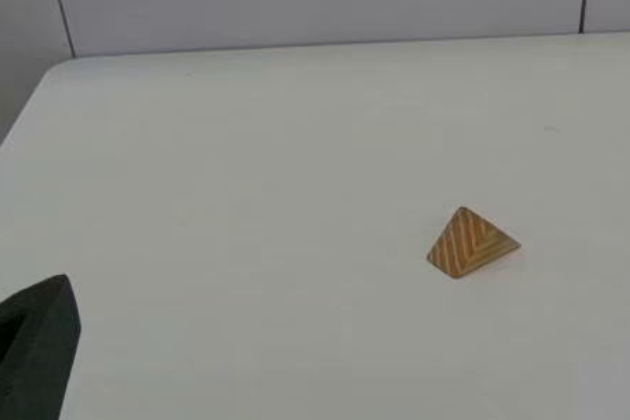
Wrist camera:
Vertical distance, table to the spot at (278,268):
0.0 cm
